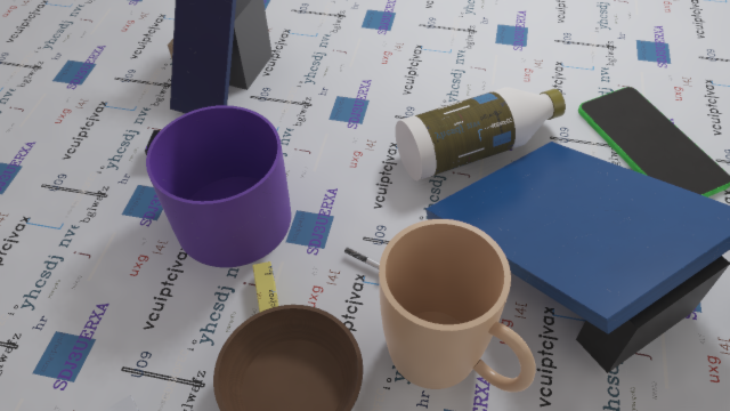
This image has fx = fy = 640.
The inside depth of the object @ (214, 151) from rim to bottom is 3.7 in.
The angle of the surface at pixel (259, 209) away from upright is 0°.
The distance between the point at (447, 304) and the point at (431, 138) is 6.2 in.
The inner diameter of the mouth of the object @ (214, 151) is 4.2 in.
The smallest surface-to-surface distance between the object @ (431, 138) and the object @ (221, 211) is 4.8 in.
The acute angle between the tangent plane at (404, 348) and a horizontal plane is 87°.
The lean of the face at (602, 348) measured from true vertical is 0°.
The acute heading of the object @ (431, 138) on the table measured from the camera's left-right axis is 23°.
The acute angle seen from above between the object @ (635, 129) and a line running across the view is 65°.
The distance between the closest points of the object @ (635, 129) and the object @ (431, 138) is 1.4 in.
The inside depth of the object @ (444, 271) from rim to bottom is 4.5 in.
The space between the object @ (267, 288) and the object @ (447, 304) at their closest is 3.6 in.
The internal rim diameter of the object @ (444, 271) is 3.2 in.
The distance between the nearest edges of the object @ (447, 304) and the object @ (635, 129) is 9.3 in.
